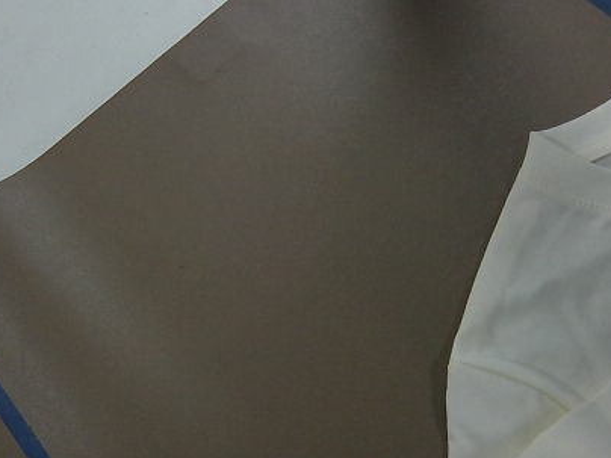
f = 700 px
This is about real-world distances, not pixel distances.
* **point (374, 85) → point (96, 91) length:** 255 millimetres.
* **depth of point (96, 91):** 557 millimetres.
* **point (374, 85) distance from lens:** 409 millimetres.
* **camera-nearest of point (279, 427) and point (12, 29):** Point (279, 427).
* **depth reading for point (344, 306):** 367 millimetres.
